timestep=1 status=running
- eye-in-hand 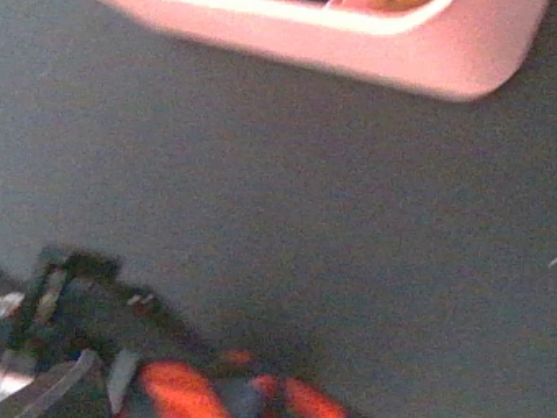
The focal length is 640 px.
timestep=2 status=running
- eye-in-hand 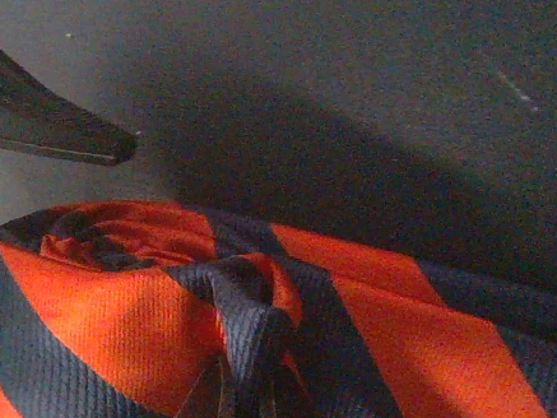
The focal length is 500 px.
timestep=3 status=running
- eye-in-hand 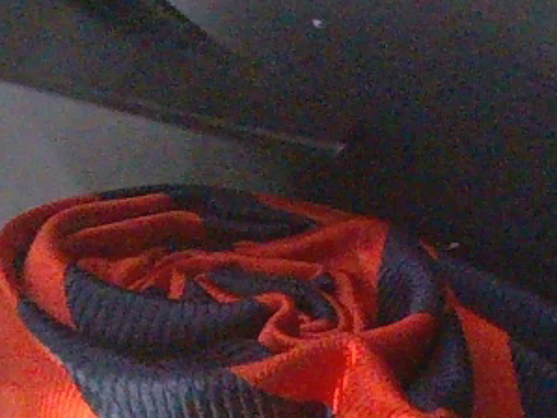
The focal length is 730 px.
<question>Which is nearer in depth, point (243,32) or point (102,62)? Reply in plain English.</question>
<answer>The nearer to the camera, of point (243,32) and point (102,62), is point (102,62).</answer>
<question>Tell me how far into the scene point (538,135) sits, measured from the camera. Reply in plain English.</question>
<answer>In this image, the depth of point (538,135) is roughly 0.101 m.</answer>
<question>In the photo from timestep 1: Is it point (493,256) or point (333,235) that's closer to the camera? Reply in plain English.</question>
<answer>In the comparison between point (493,256) and point (333,235), the closer to the camera is point (493,256).</answer>
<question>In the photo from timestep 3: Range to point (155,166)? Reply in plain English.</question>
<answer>The camera is separated from point (155,166) by 0.173 m.</answer>
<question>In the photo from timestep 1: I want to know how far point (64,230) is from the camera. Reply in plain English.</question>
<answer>From the lens, point (64,230) is about 0.453 m away.</answer>
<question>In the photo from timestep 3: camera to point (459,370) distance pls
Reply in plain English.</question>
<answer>In camera coordinates, point (459,370) has a depth of 0.086 m.</answer>
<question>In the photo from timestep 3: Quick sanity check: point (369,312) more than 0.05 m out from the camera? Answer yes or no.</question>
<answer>yes</answer>
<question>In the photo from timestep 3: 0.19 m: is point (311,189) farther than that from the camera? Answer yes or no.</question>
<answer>no</answer>
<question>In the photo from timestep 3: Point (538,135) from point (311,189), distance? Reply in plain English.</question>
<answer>The estimated distance from point (311,189) to point (538,135) is 0.046 m.</answer>
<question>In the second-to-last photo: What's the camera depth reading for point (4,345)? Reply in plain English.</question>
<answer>Along the camera's viewing axis, point (4,345) is 0.100 m out.</answer>
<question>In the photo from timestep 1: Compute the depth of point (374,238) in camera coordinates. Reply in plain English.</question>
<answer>Relative to the camera, point (374,238) sits at a depth of 0.306 m.</answer>
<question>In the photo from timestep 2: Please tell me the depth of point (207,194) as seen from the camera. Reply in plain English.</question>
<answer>The distance between the lens and point (207,194) is 0.133 m.</answer>
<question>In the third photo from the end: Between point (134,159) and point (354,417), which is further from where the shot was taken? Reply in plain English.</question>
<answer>Between point (354,417) and point (134,159), the more distant from the lens is point (134,159).</answer>
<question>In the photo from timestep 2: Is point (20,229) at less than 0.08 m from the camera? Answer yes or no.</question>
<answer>no</answer>
